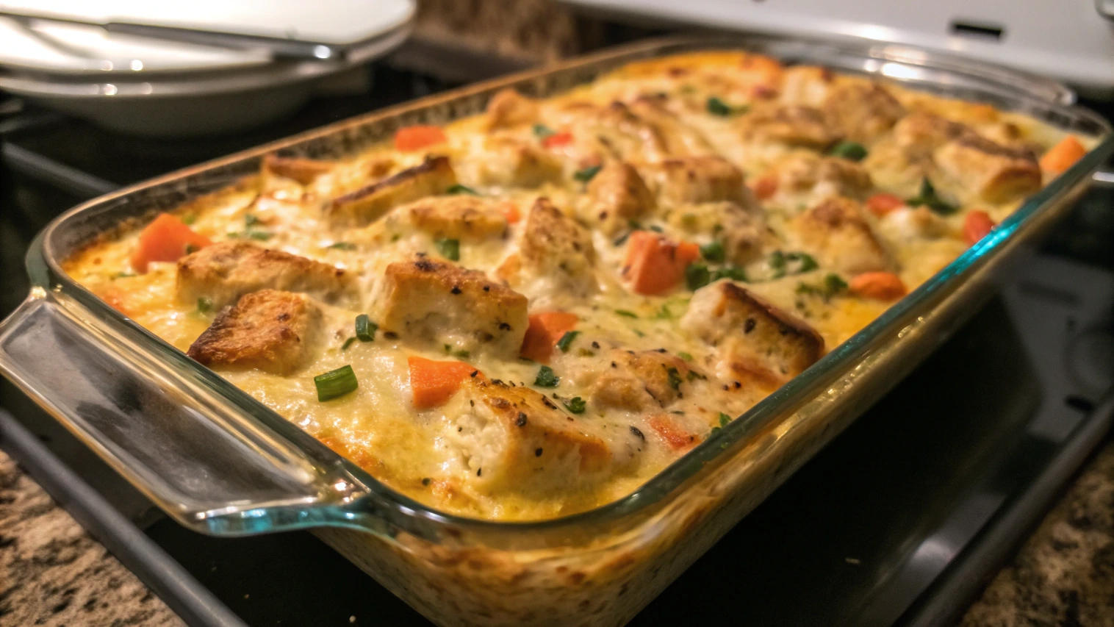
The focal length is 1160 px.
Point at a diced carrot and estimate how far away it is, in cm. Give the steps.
Position in the image: (165, 242)
Edge pixels: (131, 254), (203, 235)
Apparent size = sqrt((203 - 131)**2 + (254 - 235)**2) = 74 px
True size ~ 2.5 cm
Depth = focal length * true size / apparent size = 1160 * 2.5 / 74 = 39.2 cm
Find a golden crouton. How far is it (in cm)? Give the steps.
Position in the image: (520, 439)
Edge pixels: (444, 412), (612, 468)
Apparent size = sqrt((612 - 444)**2 + (468 - 412)**2) = 177 px
True size ~ 4.5 cm
Depth = focal length * true size / apparent size = 1160 * 4.5 / 177 = 29.5 cm
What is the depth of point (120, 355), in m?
0.307
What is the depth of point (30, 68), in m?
0.464
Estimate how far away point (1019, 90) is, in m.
0.535
